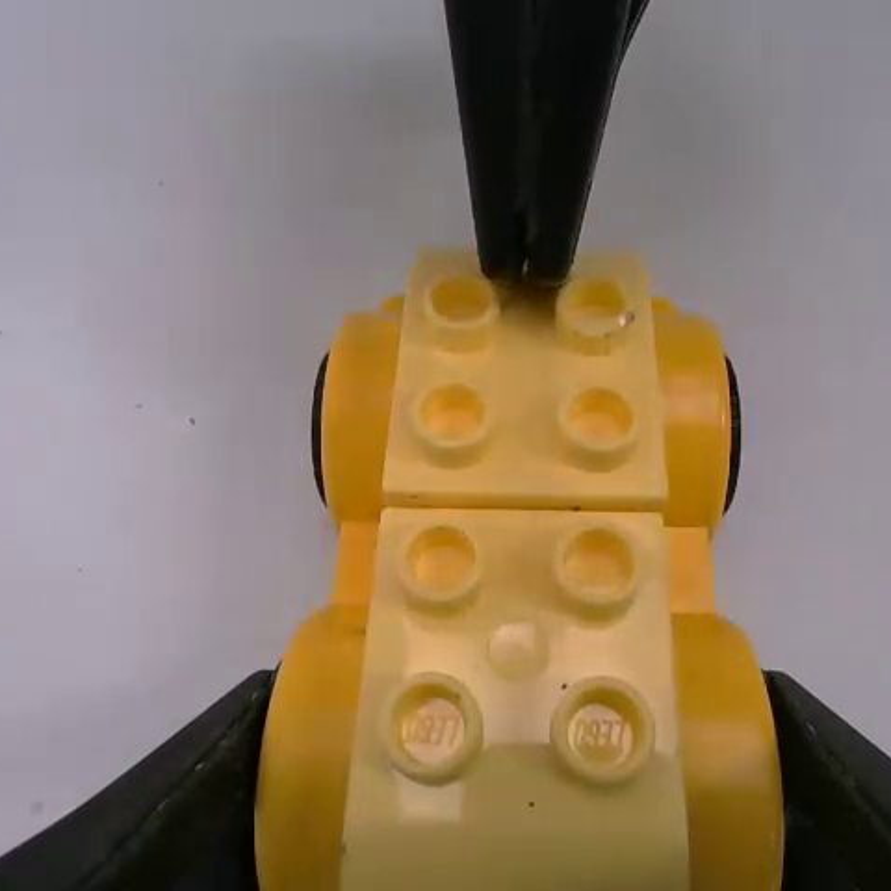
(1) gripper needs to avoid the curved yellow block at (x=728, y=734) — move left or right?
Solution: left
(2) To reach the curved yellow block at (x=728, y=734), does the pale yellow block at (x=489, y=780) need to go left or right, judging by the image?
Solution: right
